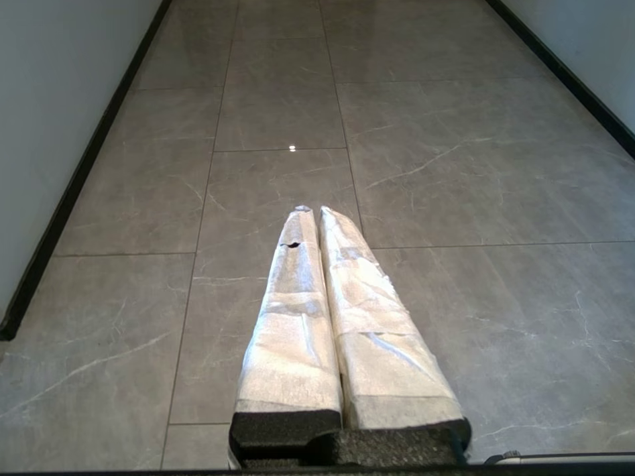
**Question:** How far away from the viewer does the point at [536, 98] sit in feet? Tell me briefly.
**Answer:** Somewhere near 5.4 feet.

**Question:** Taking depth into account, what's the distance between the point at [231, 56] and the point at [390, 43] in feet? Tell me briefly.
**Answer:** Best guess: 2.3 feet.

**Question:** Which of the two, the point at [481, 102] or the point at [498, 399], is further from the camera? Tell me briefly.
**Answer:** Probably the point at [481, 102].

